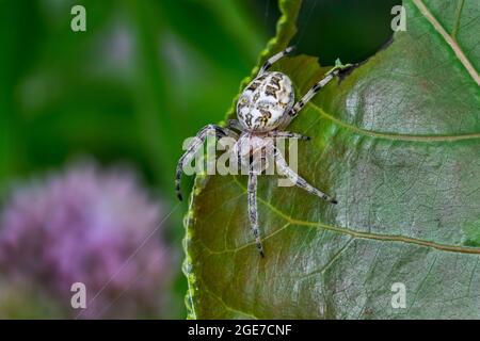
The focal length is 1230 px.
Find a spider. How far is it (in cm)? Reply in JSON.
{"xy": [260, 126], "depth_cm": 16.7}
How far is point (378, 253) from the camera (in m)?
0.142
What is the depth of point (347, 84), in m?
0.146
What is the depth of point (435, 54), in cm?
14.4
